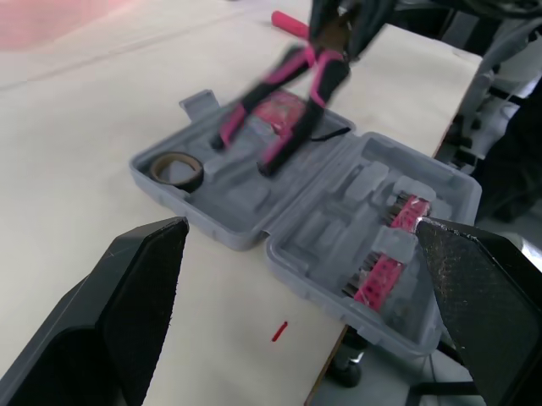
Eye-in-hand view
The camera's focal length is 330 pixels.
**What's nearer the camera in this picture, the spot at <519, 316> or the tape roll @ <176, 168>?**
That would be the spot at <519, 316>.

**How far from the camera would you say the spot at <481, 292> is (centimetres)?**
Approximately 7.2 cm.

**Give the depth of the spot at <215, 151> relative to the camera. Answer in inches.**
11.7 in or so.

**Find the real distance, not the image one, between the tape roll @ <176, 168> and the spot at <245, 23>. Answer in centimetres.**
Around 38.3 cm, point to point.

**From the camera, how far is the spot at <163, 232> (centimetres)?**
8.2 cm or so.

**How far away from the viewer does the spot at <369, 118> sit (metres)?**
The camera is 0.400 m from the spot at <369, 118>.

